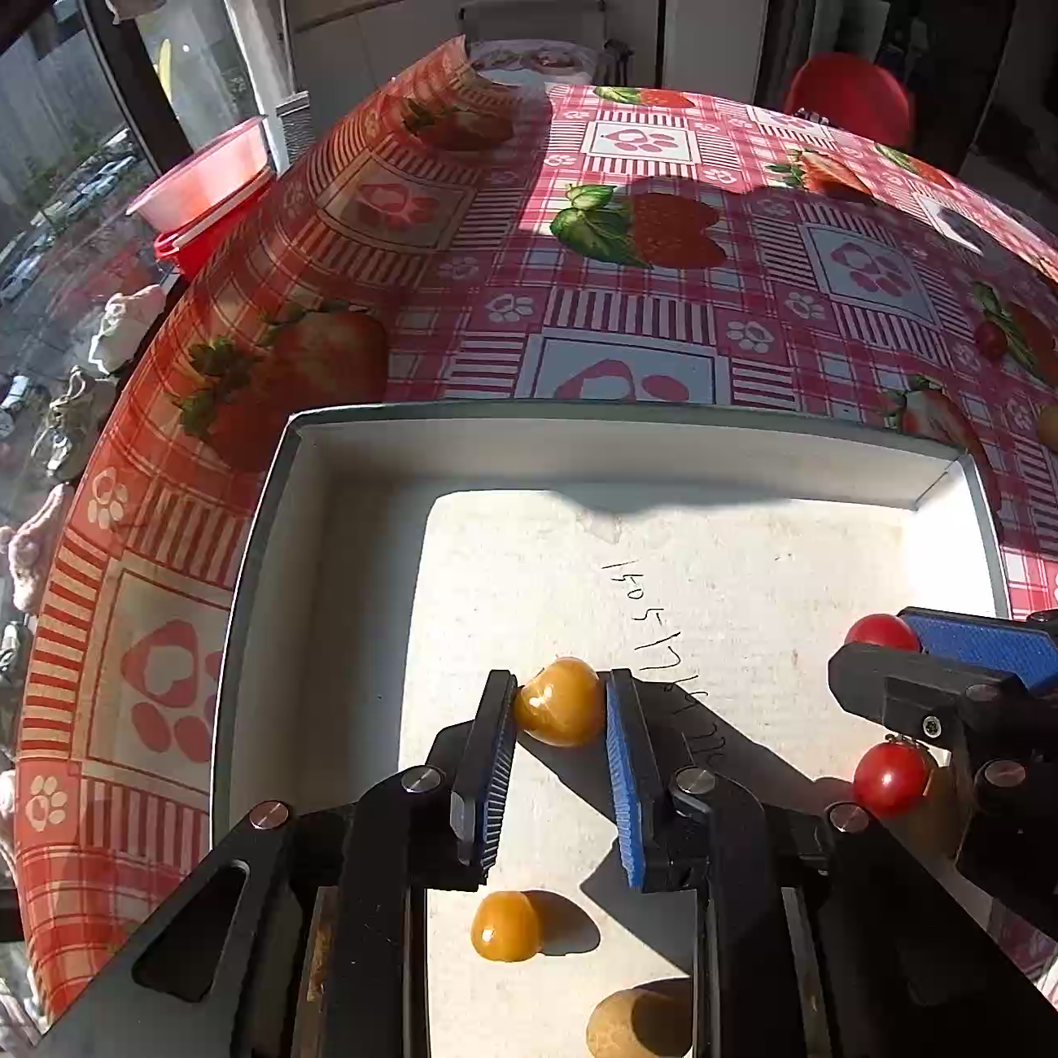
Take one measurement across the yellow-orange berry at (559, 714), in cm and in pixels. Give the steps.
True size: about 2.1 cm
Opposite edges: (559, 657), (559, 747)
Size in the image = 747 - 657 = 90 px
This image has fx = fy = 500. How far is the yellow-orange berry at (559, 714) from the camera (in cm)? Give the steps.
Depth = focal length * true size / size in the image = 500 * 2.1 / 90 = 11.7 cm
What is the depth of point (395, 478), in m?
0.151
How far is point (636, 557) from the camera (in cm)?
14.3
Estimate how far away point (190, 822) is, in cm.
11.2
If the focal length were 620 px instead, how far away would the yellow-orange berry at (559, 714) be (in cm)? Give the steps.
Depth = focal length * true size / size in the image = 620 * 2.1 / 90 = 14.5 cm
